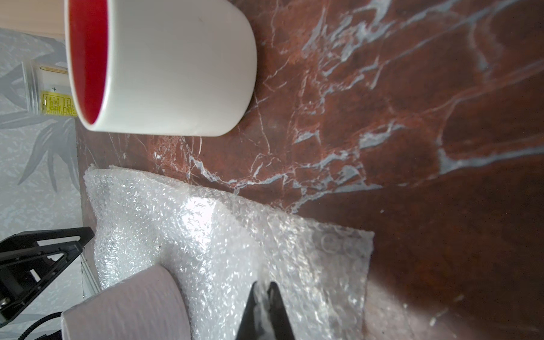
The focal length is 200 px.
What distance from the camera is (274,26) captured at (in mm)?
124

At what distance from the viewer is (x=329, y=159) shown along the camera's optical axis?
0.110 m

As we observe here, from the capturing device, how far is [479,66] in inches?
2.97

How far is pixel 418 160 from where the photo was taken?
0.087m

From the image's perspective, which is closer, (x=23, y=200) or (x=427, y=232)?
(x=427, y=232)

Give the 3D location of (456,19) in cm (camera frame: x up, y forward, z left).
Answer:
(5.1, 7.8, -6.7)

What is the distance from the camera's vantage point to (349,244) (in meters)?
0.106

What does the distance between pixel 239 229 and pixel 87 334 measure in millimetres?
144

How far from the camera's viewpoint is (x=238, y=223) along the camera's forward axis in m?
0.151

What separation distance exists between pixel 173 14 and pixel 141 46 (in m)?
0.020

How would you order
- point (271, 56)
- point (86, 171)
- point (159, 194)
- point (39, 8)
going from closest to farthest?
point (271, 56) → point (159, 194) → point (39, 8) → point (86, 171)

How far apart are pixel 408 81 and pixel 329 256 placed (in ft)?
0.284

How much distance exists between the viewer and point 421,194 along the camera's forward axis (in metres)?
0.087

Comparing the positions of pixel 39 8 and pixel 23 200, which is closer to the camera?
pixel 39 8

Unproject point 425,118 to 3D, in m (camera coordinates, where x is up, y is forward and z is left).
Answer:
(0.019, 0.085, -0.062)

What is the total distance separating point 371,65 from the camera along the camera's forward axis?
0.095 meters

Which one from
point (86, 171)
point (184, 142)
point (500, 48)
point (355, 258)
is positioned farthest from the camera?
point (86, 171)

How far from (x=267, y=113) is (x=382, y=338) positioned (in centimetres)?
12.8

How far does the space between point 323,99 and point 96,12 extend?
0.452 ft

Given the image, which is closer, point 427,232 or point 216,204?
point 427,232

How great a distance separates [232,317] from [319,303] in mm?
86

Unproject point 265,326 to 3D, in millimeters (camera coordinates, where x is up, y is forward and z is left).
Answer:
(-50, 68, 2)

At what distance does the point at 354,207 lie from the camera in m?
0.104
